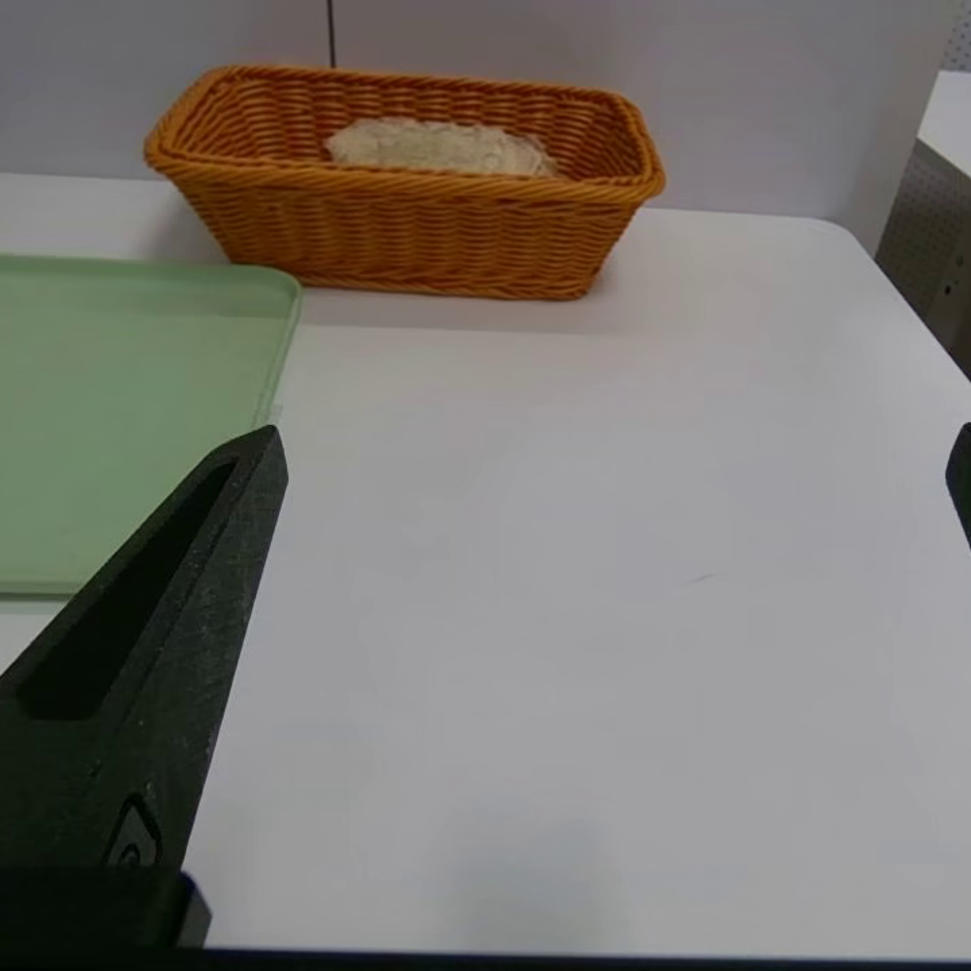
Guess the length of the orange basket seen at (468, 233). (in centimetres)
26.8
